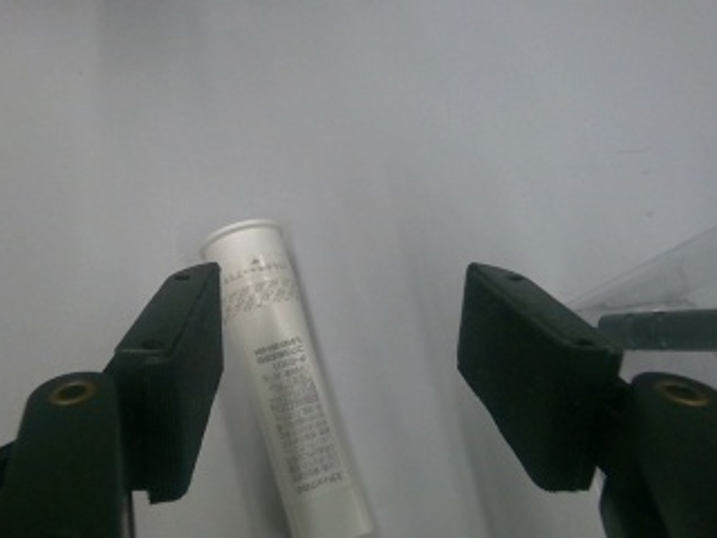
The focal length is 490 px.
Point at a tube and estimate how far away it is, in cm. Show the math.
Location: (285, 375)
Edge pixels: (255, 393), (323, 372)
Apparent size = sqrt((323 - 255)**2 + (393 - 372)**2) = 71 px
Physical size ~ 1.9 cm
Depth = focal length * physical size / apparent size = 490 * 1.9 / 71 = 13.1 cm
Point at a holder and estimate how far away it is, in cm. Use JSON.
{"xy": [700, 279], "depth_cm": 11.4}
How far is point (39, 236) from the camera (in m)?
0.159
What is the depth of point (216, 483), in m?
0.138
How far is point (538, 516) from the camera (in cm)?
14.4
